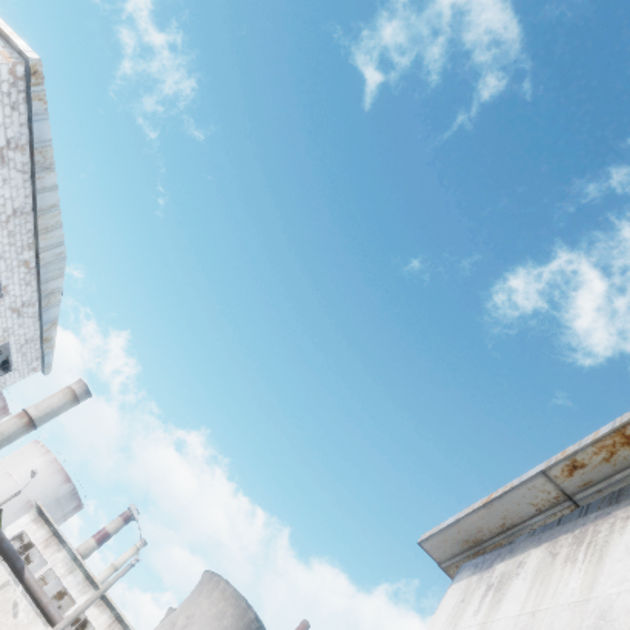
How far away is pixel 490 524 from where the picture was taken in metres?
6.93

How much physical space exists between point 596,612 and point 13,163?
20079 mm

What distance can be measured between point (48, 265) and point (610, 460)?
22.7 metres

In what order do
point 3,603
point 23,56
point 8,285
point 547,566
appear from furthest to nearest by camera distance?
point 3,603, point 8,285, point 23,56, point 547,566

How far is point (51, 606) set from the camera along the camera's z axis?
24.3m

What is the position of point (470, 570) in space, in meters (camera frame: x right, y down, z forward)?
(2.22, 3.67, 7.09)

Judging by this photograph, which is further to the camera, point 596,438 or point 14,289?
point 14,289

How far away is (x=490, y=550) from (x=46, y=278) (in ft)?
72.1

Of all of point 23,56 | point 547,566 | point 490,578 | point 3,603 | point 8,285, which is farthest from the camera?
point 3,603

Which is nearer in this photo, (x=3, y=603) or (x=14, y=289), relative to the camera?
(x=14, y=289)

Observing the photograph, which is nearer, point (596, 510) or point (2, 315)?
point (596, 510)

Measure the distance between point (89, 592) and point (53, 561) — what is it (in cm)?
410

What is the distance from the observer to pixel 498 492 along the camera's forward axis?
6.75m

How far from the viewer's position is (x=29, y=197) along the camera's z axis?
18807 millimetres

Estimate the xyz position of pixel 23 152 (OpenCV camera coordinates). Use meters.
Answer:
(-10.36, -5.75, 17.23)

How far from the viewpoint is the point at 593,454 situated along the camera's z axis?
571cm

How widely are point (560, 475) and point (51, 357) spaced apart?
27.9 metres

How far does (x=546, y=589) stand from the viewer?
17.2 feet

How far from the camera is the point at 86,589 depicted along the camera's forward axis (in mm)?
41136

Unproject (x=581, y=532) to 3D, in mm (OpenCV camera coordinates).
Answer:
(2983, 2443, 5586)

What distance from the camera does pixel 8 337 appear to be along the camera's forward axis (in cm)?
2389

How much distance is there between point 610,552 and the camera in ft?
16.0

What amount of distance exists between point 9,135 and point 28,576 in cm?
2143
